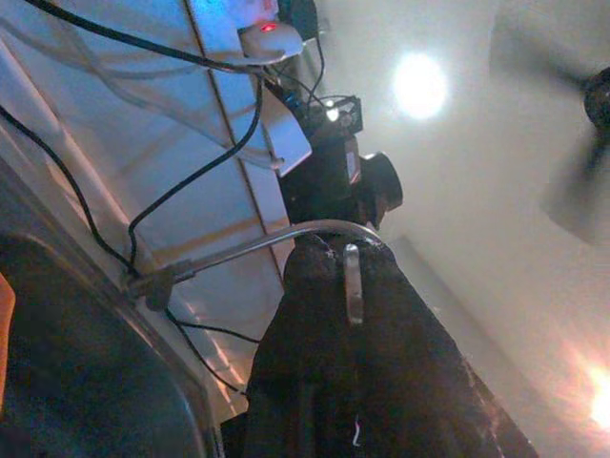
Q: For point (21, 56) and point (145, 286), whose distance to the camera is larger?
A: point (145, 286)
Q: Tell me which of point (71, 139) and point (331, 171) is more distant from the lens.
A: point (331, 171)
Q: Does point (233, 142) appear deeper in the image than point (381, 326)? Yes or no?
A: yes
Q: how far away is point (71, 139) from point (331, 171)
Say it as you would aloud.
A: thirty-eight centimetres
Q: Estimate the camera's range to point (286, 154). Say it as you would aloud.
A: forty-five centimetres
